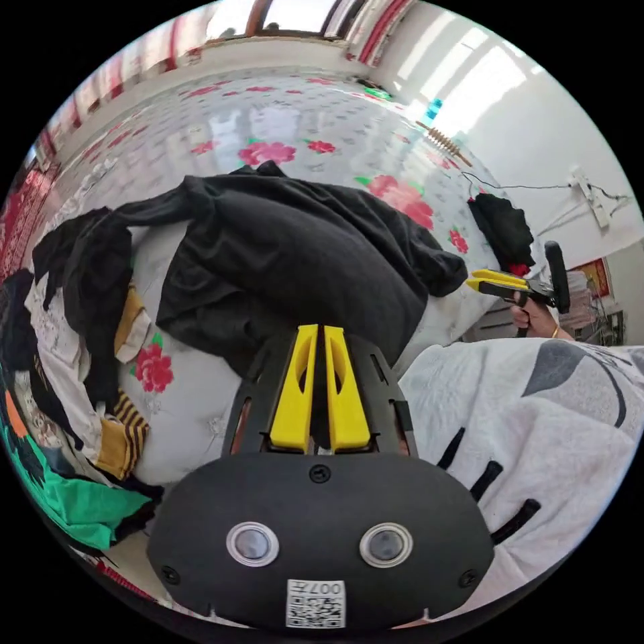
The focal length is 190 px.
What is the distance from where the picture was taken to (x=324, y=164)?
0.364 metres

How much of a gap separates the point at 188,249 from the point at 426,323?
1.528 feet

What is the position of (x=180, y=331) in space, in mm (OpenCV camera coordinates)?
(-224, 6, 241)

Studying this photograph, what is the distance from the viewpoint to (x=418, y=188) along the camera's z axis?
1.438 feet

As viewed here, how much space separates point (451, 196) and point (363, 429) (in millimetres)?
792

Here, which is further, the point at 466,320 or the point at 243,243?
the point at 466,320

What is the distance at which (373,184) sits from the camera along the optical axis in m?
0.387

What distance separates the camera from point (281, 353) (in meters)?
0.096

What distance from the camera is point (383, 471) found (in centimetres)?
4.6

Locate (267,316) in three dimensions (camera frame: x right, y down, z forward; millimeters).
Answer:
(-87, -17, 277)

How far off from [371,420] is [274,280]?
0.237 m

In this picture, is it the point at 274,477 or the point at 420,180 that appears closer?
the point at 274,477

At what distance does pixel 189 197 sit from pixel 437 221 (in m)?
0.596

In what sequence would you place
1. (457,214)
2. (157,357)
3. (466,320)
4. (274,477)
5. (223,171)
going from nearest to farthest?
1. (274,477)
2. (157,357)
3. (223,171)
4. (466,320)
5. (457,214)

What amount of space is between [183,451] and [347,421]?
32.6 cm

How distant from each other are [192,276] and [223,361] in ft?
0.482

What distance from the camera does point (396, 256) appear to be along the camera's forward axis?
321mm

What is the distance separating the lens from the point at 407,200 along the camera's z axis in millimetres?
409

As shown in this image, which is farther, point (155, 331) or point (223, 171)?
point (223, 171)

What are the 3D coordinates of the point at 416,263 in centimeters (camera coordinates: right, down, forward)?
(18.4, -13.0, 34.2)

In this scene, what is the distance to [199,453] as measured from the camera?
221 millimetres

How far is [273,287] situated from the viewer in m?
0.264

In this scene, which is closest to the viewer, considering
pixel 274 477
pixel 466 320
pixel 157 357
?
pixel 274 477
